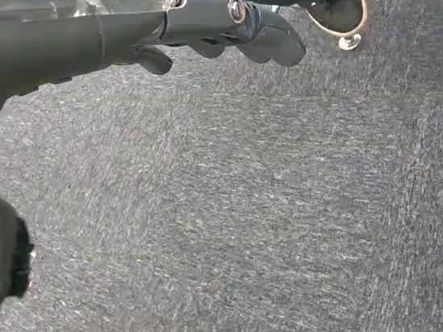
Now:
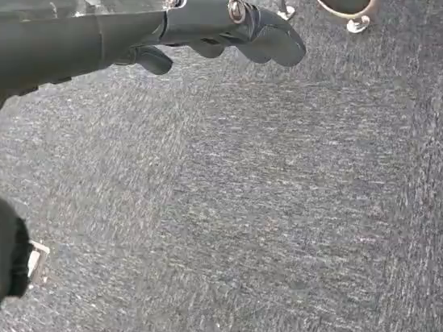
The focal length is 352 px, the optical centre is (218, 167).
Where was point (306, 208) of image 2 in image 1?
[291, 223]
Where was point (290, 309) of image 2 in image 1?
[272, 323]
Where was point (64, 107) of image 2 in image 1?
[57, 109]
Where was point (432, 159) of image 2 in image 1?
[416, 180]
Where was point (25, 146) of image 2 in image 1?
[15, 146]
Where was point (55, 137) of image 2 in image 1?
[46, 139]
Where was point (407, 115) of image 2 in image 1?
[394, 135]
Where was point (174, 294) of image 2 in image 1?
[158, 304]
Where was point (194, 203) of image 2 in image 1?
[181, 213]
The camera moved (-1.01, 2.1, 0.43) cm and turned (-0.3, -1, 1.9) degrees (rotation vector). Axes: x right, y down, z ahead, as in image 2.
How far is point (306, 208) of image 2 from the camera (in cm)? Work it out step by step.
In image 1: (291, 223)
Lens distortion: small
With the camera's turn undone = (291, 223) rotated by (0.3, 1, -1.9) degrees = (299, 219)
Parallax in y = 219 − 208 = 11 px
Pixels from centre = 219 − 167 = 52 px
Depth = (focal length × move down − pixels from centre × move ahead) / parallax = (352 × 2.1 − 52 × 0.43) / 11 = (739.2 − 22.36) / 11 = 716.84 / 11 = 65.2 cm
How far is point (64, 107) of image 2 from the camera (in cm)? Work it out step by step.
In image 1: (57, 109)
Lens distortion: small
With the camera's turn undone = (57, 109) rotated by (0.3, 1, -1.9) degrees = (62, 113)
Parallax in y = 113 − 107 = 6 px, too small to triangulate
Depth ≈ 126.2 cm
